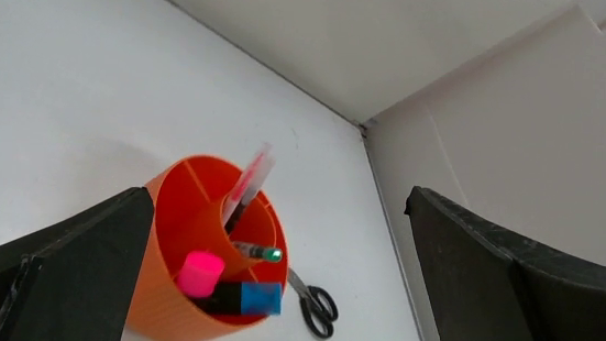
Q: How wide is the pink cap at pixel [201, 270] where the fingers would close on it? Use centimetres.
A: Measured across, the pink cap at pixel [201, 270] comes to 2.5 cm.
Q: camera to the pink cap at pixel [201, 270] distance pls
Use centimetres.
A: Looking through the camera, the pink cap at pixel [201, 270] is about 28.2 cm away.
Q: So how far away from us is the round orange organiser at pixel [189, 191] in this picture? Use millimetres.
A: The estimated depth of the round orange organiser at pixel [189, 191] from the camera is 402 mm.
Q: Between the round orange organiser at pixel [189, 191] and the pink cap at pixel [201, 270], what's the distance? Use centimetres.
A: The distance from the round orange organiser at pixel [189, 191] to the pink cap at pixel [201, 270] is 13.2 cm.
